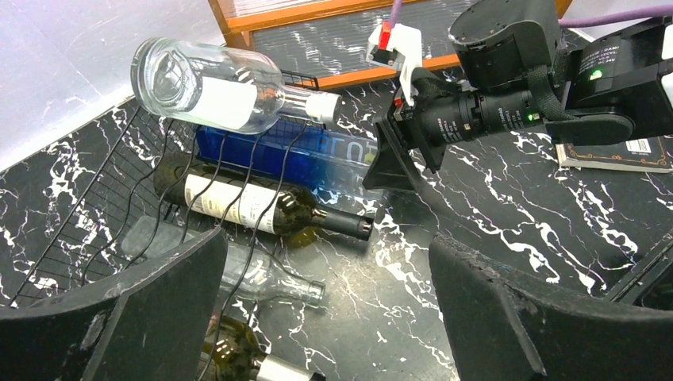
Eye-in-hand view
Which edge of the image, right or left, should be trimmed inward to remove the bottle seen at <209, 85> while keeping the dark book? left
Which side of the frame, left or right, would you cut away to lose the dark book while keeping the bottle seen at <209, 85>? right
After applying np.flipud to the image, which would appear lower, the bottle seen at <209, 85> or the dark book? the bottle
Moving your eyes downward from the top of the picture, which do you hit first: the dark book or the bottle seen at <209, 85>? the bottle
